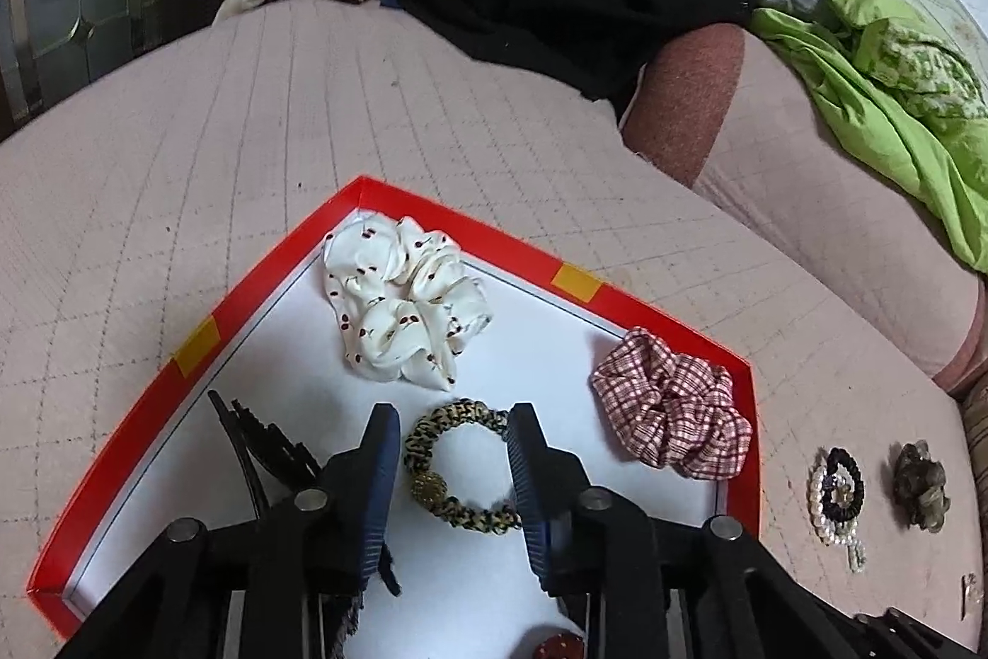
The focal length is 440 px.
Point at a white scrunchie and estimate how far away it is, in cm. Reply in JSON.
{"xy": [413, 333], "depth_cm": 16.4}
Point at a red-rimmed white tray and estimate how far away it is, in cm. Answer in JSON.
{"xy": [424, 656], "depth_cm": 11.8}
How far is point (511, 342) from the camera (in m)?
0.219
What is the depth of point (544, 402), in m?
0.201
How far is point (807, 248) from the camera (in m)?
0.423
